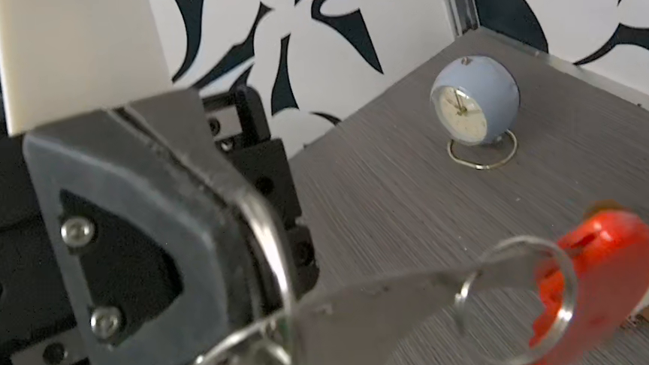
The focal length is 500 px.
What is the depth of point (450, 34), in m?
0.81
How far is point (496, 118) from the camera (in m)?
0.51
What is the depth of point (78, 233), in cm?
11.6
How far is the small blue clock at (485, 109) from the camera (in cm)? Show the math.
Physical size ≈ 8.4 cm
Edges: (443, 126), (519, 97)
Apparent size = sqrt((519 - 443)^2 + (126 - 97)^2) = 81 px
Depth = focal length * physical size / apparent size = 500 * 8.4 / 81 = 51.9 cm
